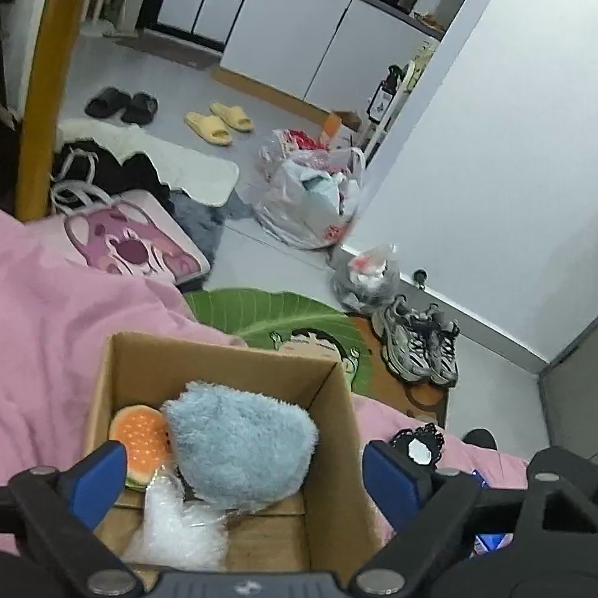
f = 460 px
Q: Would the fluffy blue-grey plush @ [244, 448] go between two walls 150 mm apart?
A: Yep
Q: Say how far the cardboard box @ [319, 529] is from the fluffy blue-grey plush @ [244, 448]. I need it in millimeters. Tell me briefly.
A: I'd say 90 mm.
